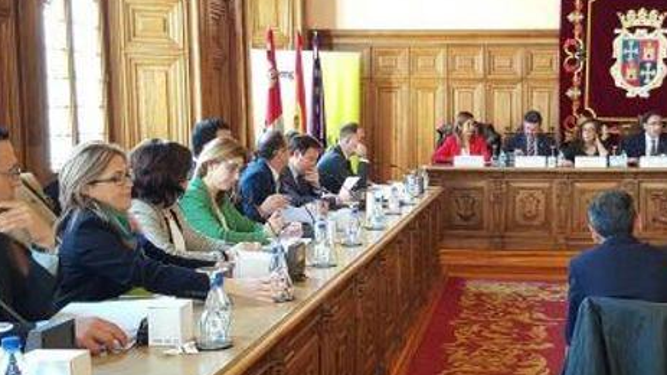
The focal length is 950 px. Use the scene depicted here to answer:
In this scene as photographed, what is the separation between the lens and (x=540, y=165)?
29.7 feet

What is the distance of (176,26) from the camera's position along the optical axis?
6.87 metres

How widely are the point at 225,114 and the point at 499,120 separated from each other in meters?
3.85

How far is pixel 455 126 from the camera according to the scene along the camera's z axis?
10.3 metres

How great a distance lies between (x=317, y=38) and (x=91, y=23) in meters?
4.79

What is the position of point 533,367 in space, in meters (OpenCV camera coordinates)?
(1.15, 1.03, 5.32)

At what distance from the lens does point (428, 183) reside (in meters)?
8.67

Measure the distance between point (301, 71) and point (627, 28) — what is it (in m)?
3.84

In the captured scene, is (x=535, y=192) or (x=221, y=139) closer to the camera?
(x=221, y=139)

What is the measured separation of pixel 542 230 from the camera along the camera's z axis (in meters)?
9.00

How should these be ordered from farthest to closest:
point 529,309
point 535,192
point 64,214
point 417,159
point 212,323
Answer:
point 417,159
point 535,192
point 529,309
point 64,214
point 212,323

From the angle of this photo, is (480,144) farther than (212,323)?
Yes

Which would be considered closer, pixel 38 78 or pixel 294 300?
pixel 294 300

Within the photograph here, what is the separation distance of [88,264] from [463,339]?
3.53m

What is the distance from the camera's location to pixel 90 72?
21.7ft

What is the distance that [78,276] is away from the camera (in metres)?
2.95

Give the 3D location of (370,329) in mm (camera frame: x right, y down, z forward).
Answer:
(181, 686, 4547)

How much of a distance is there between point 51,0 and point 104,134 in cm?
101

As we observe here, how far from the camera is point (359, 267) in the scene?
413 centimetres

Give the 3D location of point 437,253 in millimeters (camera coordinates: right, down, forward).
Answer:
(859, 542, 7786)

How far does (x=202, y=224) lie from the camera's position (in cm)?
469

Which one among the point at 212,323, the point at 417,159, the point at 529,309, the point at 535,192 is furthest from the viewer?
the point at 417,159

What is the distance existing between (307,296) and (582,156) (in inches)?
267
